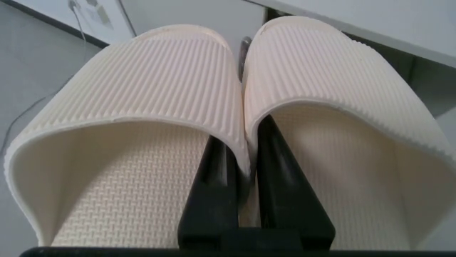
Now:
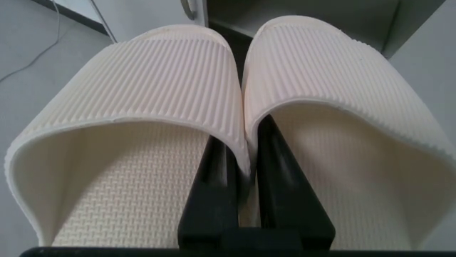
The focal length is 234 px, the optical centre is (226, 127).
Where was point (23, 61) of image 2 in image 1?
[51, 87]
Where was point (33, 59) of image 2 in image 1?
[60, 84]
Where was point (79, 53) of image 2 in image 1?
hidden
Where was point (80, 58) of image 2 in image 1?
hidden
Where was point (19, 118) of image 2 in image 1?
hidden
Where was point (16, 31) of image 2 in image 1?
[43, 58]
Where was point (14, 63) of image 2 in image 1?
[42, 88]
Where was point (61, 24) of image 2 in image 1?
[85, 50]
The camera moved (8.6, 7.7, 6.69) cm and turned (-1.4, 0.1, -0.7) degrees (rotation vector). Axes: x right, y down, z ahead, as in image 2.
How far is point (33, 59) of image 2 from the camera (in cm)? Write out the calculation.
In image 1: (60, 84)
Lens distortion: small
With the camera's turn undone = (60, 84) rotated by (1.4, -0.1, 0.7) degrees = (59, 76)
Disparity in x = 59 - 33 = 26 px
Pixels from centre = 59 - 226 = -167 px
Depth = (focal length * move right - pixels from centre * move ahead) / disparity = (234 * 8.6 - (-167) * 6.69) / 26 = (2012.4 - (-1117.23)) / 26 = 3129.63 / 26 = 120.4 cm
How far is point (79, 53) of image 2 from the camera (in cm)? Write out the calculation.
In image 1: hidden, so can't triangulate
Depth by eye: about 122.3 cm
